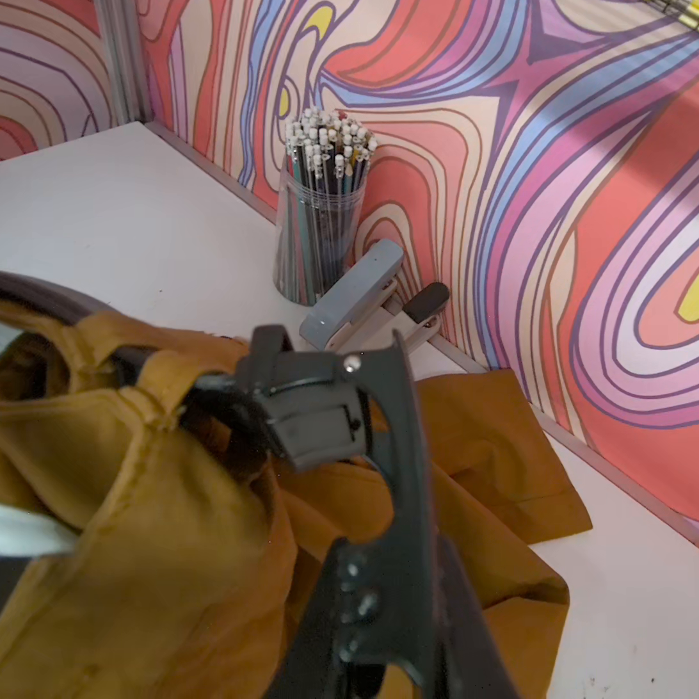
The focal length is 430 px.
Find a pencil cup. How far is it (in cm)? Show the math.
Location: (317, 217)
Edges: (277, 233), (352, 249)
Apparent span = sqrt((352 - 277)^2 + (249 - 233)^2) = 77 px
Physical span ≈ 8.0 cm
Distance from the camera = focal length * physical span / apparent span = 430 * 8.0 / 77 = 44.7 cm
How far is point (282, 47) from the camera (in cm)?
48.2
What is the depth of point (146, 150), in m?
0.60
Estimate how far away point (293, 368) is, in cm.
9.6
